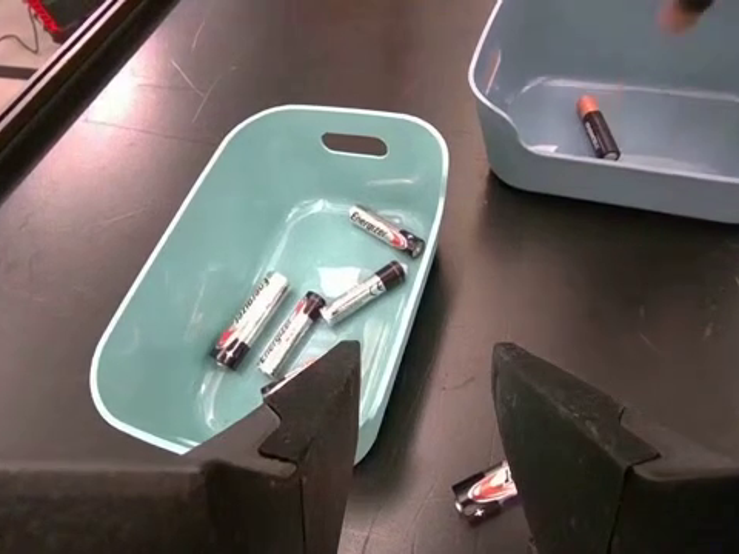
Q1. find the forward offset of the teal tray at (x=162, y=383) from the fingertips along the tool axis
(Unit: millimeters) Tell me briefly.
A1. 78 millimetres forward.

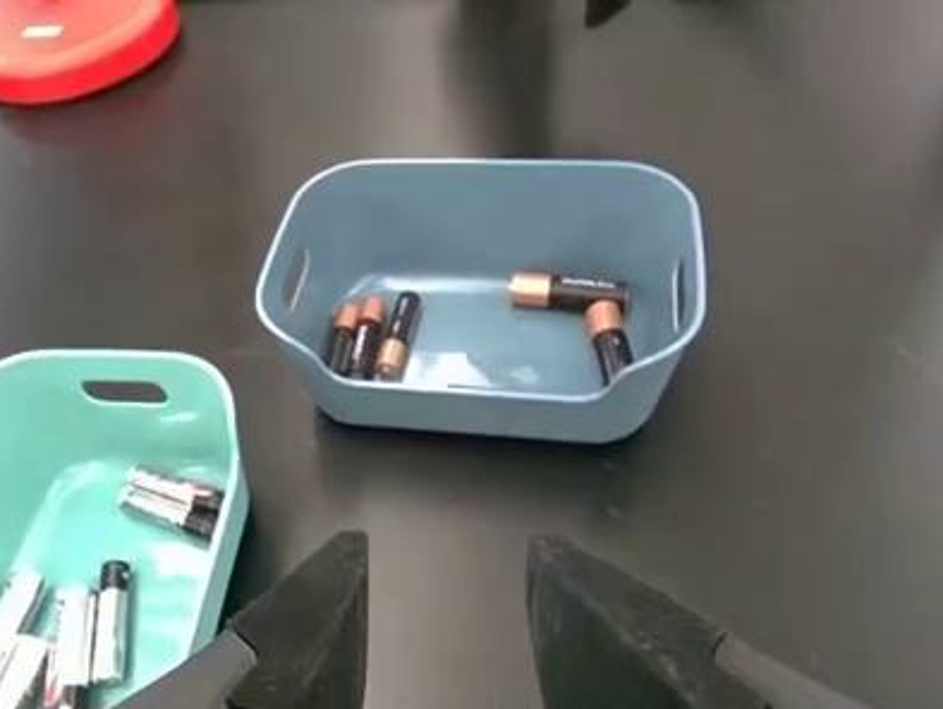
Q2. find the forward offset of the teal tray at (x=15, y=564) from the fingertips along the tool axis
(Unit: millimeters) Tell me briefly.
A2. 161 millimetres forward.

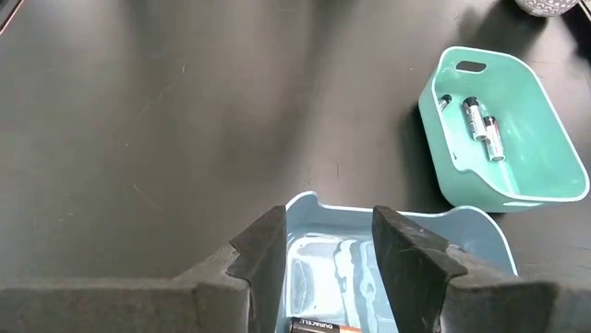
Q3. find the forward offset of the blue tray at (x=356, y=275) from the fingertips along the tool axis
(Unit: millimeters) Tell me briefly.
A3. 82 millimetres forward.

